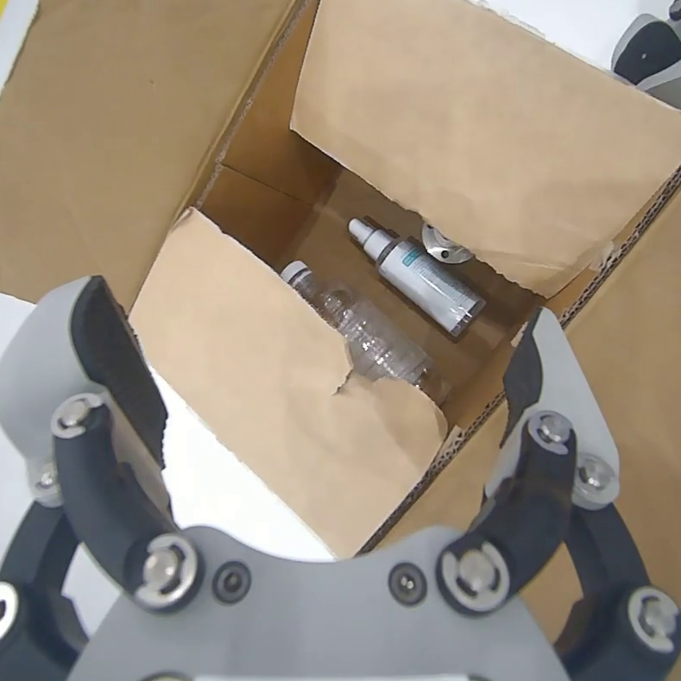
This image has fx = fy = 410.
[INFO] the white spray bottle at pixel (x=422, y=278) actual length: 5.5 inches
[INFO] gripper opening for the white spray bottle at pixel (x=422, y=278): 1.5 inches
